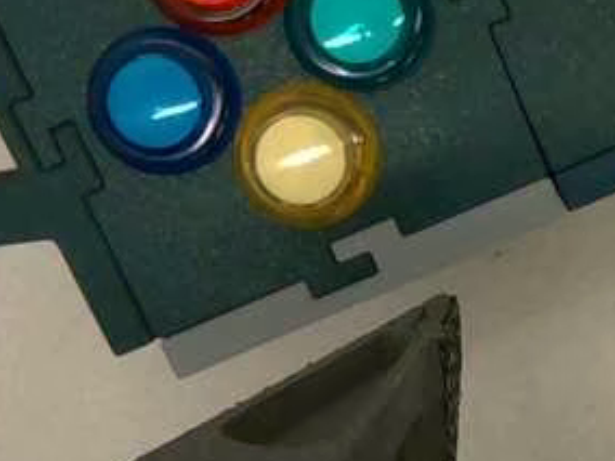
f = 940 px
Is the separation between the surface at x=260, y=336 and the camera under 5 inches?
no

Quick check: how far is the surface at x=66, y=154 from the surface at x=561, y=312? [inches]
Looks like 6.4 inches.

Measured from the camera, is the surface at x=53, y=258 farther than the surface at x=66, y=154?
yes

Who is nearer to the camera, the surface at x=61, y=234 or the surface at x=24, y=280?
The surface at x=61, y=234 sits closer.

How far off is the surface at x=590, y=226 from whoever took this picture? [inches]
Depth: 11.7 inches.

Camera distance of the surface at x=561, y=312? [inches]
Roughly 12.0 inches from the viewpoint.

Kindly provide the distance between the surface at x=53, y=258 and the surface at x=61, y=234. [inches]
They're about 3.9 inches apart.

